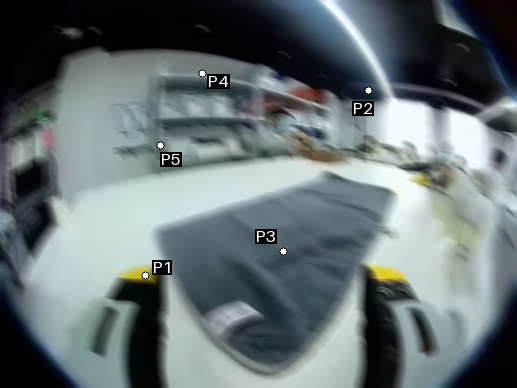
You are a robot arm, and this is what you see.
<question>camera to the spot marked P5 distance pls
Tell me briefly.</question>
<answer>Roughly 6.8 ft.</answer>
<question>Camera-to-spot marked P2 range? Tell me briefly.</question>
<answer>12.7 ft, roughly.</answer>
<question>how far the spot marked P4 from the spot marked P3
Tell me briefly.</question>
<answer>Straight line: 10.3 ft.</answer>
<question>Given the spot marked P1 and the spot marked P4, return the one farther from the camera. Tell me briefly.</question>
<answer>The spot marked P4 is the more distant one.</answer>
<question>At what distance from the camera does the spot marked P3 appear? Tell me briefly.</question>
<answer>0.8 ft.</answer>
